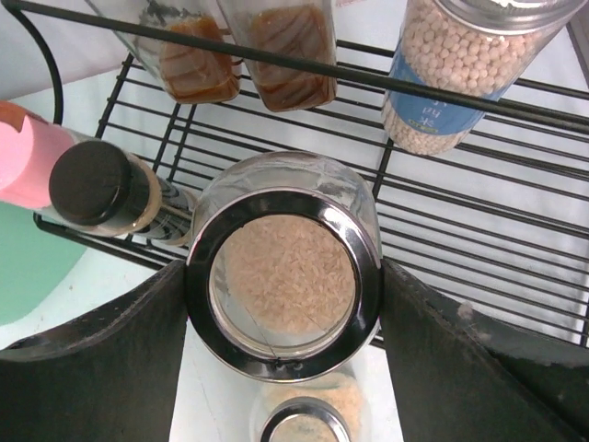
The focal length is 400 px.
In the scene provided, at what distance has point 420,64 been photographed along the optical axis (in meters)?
0.174

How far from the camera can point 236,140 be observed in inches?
17.09

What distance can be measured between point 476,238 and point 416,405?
12.51 inches

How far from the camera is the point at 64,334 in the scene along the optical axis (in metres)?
0.078

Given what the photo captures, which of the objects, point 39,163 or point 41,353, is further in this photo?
point 39,163

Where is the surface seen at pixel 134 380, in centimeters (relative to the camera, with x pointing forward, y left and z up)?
(9.1, 3.7, -3.7)

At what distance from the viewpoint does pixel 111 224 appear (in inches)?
7.33

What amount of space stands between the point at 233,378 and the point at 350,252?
1.026ft

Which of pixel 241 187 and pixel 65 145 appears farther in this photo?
pixel 65 145

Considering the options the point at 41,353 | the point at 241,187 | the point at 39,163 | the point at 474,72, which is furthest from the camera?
the point at 39,163

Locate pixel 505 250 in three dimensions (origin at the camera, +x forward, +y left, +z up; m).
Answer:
(0.380, -0.202, -0.028)

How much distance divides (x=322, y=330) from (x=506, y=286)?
12.11 inches

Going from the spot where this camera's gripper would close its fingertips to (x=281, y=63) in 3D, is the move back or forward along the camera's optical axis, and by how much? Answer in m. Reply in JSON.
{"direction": "forward", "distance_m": 0.030}

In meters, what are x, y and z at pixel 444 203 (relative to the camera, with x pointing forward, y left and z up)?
(0.396, -0.149, 0.018)

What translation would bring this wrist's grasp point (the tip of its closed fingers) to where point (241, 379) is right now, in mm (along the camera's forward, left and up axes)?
(245, 50, -142)

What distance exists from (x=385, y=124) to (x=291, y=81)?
2.75 inches

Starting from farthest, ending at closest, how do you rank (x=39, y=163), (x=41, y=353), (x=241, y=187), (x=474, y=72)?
(x=39, y=163)
(x=474, y=72)
(x=241, y=187)
(x=41, y=353)

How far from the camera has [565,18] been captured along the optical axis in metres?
0.130

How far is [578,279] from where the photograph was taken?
371mm

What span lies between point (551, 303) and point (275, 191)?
353 millimetres

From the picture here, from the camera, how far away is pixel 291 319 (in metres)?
0.137

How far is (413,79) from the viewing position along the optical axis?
18.6cm

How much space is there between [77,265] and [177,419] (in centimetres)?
19.9

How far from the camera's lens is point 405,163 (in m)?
0.407

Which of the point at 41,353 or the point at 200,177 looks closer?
the point at 41,353

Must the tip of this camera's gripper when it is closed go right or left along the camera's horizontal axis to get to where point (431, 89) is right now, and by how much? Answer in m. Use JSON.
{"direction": "right", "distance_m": 0.061}

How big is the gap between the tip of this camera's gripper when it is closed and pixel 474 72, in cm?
11.1
